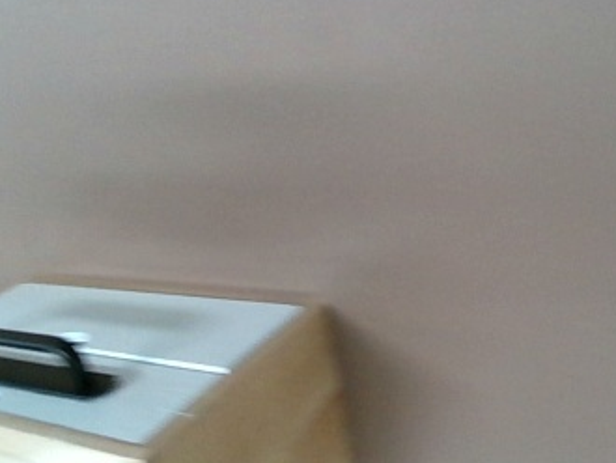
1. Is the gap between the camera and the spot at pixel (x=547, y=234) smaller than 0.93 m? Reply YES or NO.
YES.
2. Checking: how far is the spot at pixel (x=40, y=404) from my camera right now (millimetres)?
It's roughly 472 mm from the lens.
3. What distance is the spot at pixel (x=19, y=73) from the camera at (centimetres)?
About 63.3 cm.
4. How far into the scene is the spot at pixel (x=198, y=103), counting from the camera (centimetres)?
Its depth is about 54.4 cm.
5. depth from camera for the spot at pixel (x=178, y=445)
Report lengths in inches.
Somewhere near 16.2 in.
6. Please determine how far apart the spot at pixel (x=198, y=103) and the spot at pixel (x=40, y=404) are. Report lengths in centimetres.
It comes to 23.8 cm.
